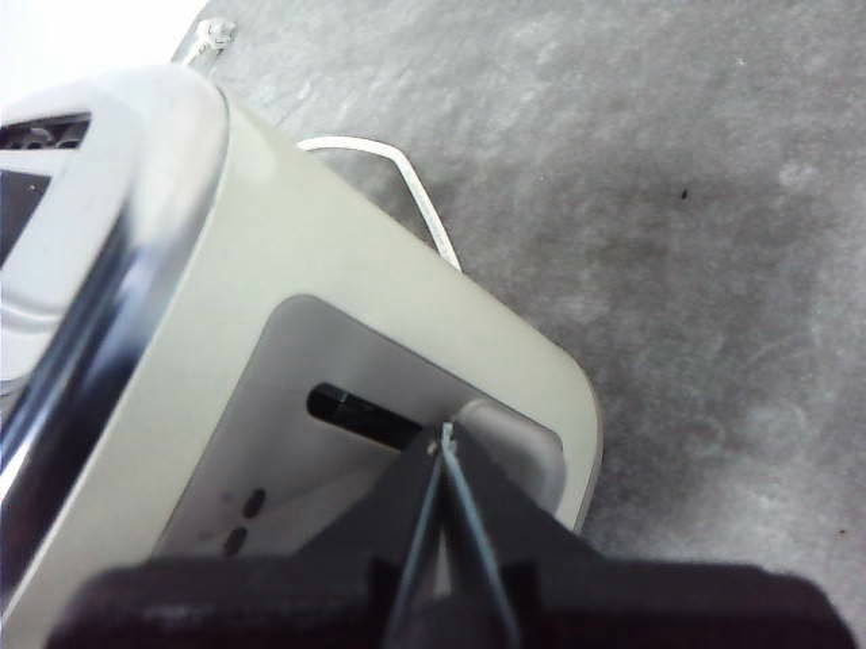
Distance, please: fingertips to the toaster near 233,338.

5.0 centimeters

